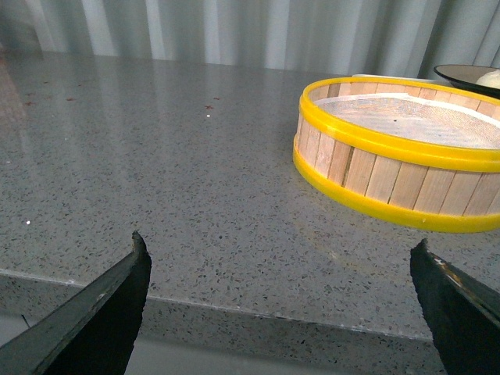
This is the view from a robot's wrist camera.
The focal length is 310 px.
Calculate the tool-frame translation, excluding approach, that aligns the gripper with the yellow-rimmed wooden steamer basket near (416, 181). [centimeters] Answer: It's 11.0cm to the right and 3.5cm down.
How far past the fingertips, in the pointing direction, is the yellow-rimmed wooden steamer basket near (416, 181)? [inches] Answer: 4.7in forward.
